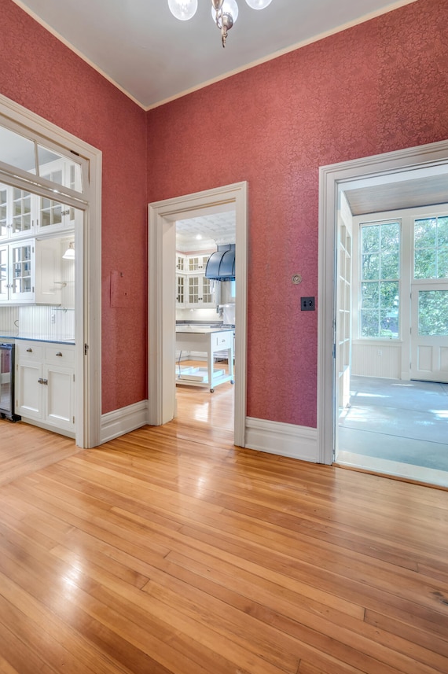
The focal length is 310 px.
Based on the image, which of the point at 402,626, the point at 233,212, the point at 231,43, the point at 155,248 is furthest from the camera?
the point at 233,212

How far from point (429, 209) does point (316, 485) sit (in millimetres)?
5738

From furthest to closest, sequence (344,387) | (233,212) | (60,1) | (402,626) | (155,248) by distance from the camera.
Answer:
(233,212), (344,387), (155,248), (60,1), (402,626)

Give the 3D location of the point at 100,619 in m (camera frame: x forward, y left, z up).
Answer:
(1.16, 0.47, -1.07)

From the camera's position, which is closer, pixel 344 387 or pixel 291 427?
pixel 291 427

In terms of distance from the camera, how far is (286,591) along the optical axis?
1.32m

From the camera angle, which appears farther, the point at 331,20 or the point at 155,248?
the point at 155,248

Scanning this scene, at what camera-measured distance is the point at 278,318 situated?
265cm

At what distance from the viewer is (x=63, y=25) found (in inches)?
90.7

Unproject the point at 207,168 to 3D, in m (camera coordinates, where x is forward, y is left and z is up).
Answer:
(2.91, 0.16, 1.55)

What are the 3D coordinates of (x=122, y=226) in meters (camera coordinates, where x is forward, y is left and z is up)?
(2.98, 0.98, 1.06)

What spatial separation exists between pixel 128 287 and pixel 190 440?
1.60 m

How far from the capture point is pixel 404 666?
1.04 meters

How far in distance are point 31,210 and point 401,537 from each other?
4617 mm

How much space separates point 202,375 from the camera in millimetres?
5760

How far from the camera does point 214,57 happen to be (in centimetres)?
264

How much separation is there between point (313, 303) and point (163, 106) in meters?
2.51

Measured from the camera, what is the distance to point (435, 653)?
1.09 metres

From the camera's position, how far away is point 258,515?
5.99ft

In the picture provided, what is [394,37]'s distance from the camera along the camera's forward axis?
2232 millimetres

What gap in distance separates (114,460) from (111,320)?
4.06 ft

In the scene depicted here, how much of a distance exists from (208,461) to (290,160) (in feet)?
8.22
